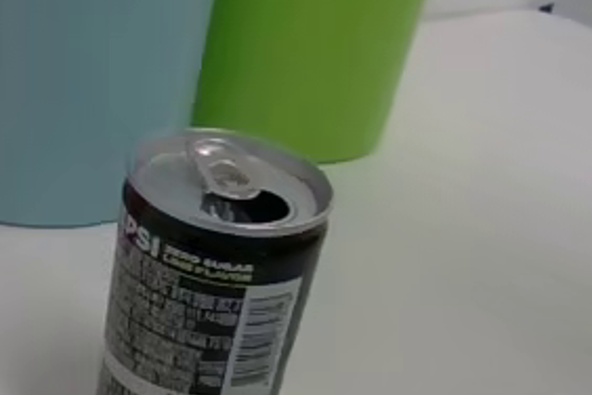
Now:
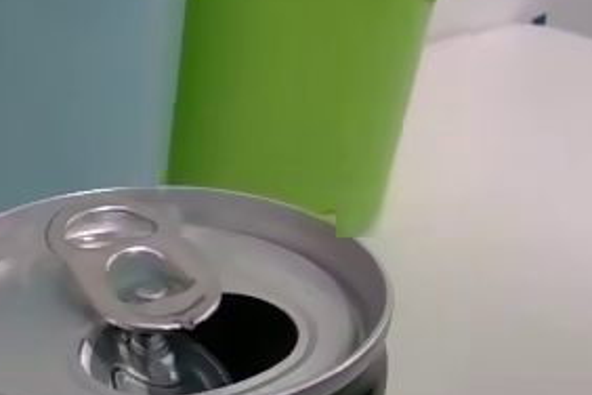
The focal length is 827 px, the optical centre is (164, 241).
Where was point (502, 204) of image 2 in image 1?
[487, 150]
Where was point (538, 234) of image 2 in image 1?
[516, 175]
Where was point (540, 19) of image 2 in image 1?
[547, 8]
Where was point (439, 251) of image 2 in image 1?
[427, 179]
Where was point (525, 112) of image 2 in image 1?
[519, 82]
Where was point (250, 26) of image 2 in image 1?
out of view
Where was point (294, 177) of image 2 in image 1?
[306, 97]
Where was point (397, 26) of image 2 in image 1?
out of view
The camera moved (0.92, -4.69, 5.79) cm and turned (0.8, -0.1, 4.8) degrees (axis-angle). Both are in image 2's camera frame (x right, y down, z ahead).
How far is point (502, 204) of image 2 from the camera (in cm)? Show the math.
Match in image 1: (487, 150)
Lens distortion: small
With the camera's turn undone = (487, 150) rotated by (-0.8, 0.1, -4.8) degrees = (480, 135)
Shift in y = 135 - 204 = -69 px
Pixels from centre = 135 - 241 = -106 px
Depth = (focal length · move down - pixels from centre · move ahead) / shift = (827 · (-4.69) - (-106) · 5.79) / (-69) = (-3878.63 - (-613.74)) / (-69) = -3264.89 / (-69) = 47.3 cm
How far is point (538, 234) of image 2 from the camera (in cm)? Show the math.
Match in image 1: (516, 175)
Lens distortion: small
With the camera's turn undone = (516, 175) rotated by (-0.8, 0.1, -4.8) degrees = (511, 157)
Shift in y = 157 - 234 = -77 px
Pixels from centre = 157 - 241 = -84 px
Depth = (focal length · move down - pixels from centre · move ahead) / shift = (827 · (-4.69) - (-84) · 5.79) / (-77) = (-3878.63 - (-486.36)) / (-77) = -3392.27 / (-77) = 44.1 cm
